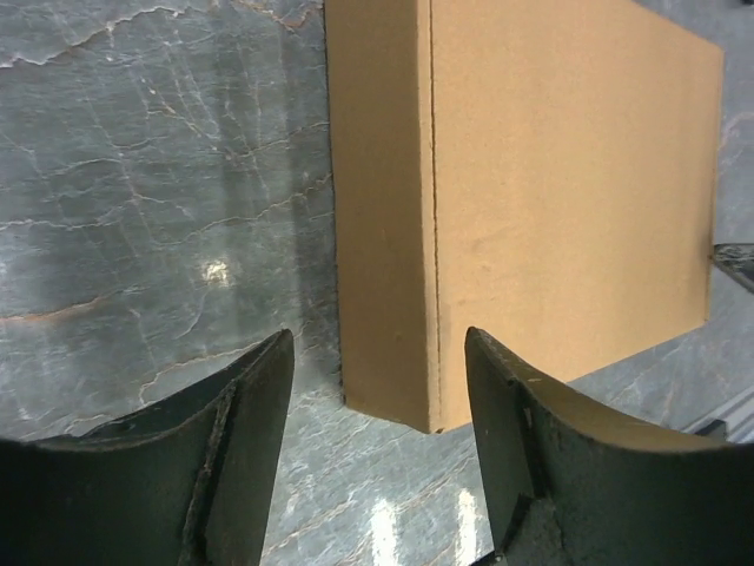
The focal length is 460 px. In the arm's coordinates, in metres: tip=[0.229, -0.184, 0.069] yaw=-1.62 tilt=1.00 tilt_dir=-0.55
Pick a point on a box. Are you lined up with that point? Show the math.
Box: at (524, 146)
Where the gripper would land if lowered straight down: (295, 323)
Gap right in the picture ≈ 0.070 m
Gap up in the picture ≈ 0.072 m
Picture right, in the arm's axes = (cos(yaw), sin(yaw)) = (cos(-1.62), sin(-1.62)) = (-0.049, -0.999)
Picture up, in the arm's axes = (-sin(yaw), cos(yaw)) = (0.999, -0.049)
Move = gap right * picture right + gap up * picture up = 0.070 * (-0.049, -0.999) + 0.072 * (0.999, -0.049) = (0.068, -0.073) m
Goal = tip + move = (0.229, -0.184) + (0.068, -0.073) = (0.297, -0.257) m
Distance to move = sqrt(0.068^2 + (-0.073)^2) = 0.100 m
Lined up (within 0.02 m)? 0.100 >= 0.02, so no
